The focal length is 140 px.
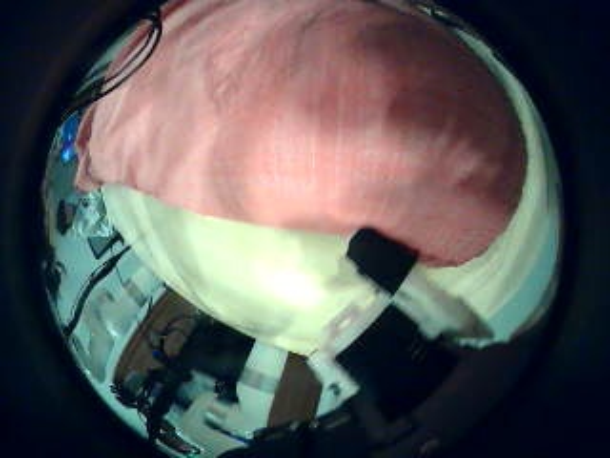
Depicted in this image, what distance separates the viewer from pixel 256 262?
0.11 meters

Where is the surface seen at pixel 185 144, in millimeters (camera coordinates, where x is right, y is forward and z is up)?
(-75, 70, 53)

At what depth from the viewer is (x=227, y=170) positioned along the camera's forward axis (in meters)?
0.07

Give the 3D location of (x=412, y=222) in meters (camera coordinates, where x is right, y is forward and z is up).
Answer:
(0.058, 0.063, 0.002)

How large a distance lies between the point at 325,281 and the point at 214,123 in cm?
12.4

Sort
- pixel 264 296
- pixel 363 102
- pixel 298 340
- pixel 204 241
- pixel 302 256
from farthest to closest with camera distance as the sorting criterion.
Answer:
1. pixel 298 340
2. pixel 264 296
3. pixel 204 241
4. pixel 302 256
5. pixel 363 102

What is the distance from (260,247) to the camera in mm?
99

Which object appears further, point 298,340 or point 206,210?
point 298,340

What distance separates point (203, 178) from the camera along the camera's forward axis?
8.0cm

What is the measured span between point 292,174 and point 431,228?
0.08 metres

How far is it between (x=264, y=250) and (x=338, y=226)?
2.18 inches

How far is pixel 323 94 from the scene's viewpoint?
4.5cm

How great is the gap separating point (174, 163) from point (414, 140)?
14.7cm

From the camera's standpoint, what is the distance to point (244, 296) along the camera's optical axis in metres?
0.15

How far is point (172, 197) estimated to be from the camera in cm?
9.8

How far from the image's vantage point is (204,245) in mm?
118

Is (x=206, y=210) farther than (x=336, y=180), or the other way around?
(x=206, y=210)

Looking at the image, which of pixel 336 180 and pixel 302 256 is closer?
pixel 336 180

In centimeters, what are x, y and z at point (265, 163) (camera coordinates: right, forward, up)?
(-1.7, 6.7, 3.1)

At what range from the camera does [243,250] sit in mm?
106

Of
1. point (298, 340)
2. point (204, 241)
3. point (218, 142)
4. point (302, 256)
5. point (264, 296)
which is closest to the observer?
point (218, 142)

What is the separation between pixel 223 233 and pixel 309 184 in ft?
0.25

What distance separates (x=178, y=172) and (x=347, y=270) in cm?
14.1
